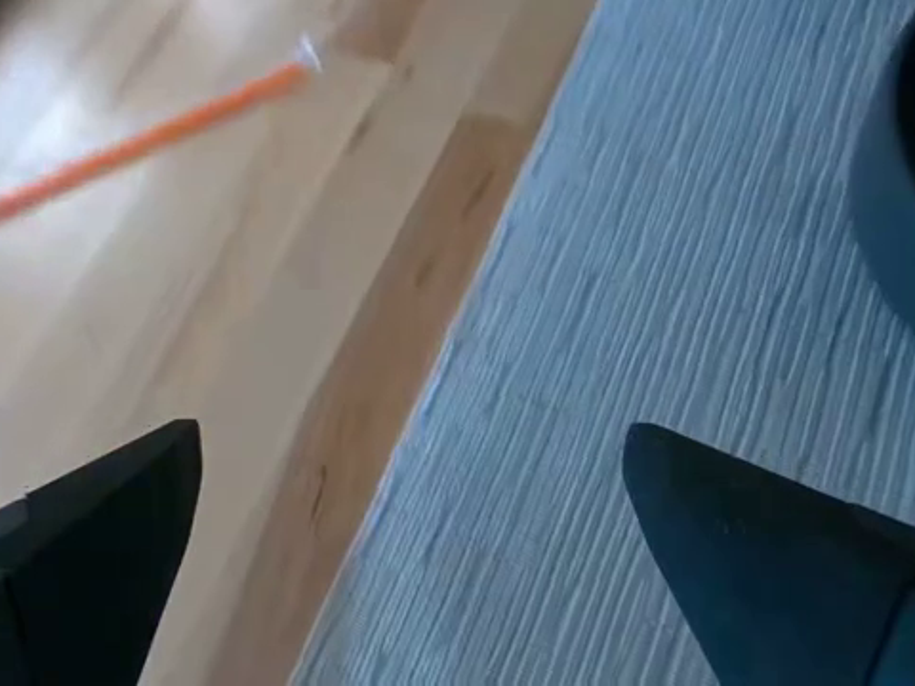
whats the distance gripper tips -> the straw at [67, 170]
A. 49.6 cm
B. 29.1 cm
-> B. 29.1 cm
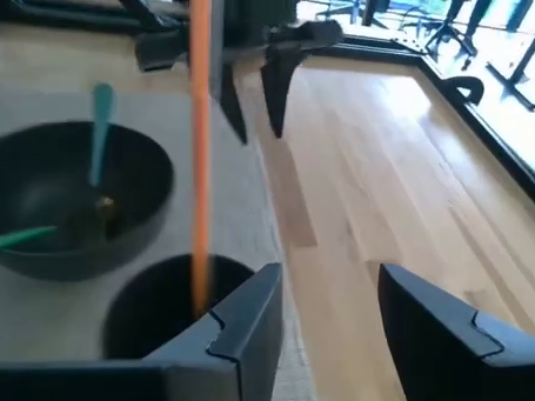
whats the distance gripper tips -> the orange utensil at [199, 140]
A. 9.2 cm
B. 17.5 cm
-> A. 9.2 cm
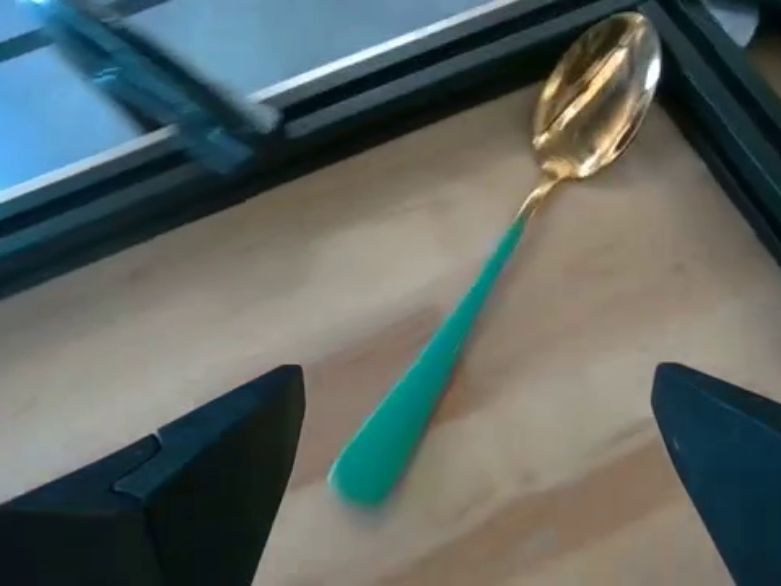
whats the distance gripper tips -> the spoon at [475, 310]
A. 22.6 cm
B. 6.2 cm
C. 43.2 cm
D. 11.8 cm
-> B. 6.2 cm
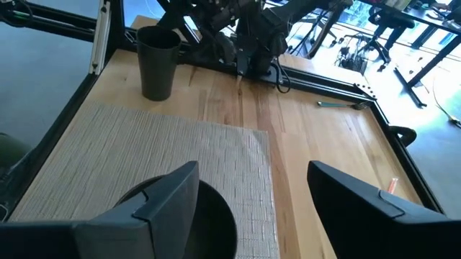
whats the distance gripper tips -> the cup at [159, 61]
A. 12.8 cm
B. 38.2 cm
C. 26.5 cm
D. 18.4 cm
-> B. 38.2 cm
